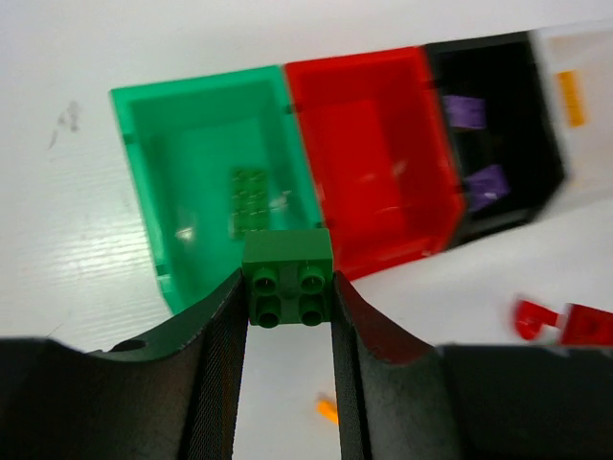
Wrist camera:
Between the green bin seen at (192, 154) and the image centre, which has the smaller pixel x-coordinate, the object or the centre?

The object

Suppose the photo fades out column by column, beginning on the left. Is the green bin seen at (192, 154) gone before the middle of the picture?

Yes

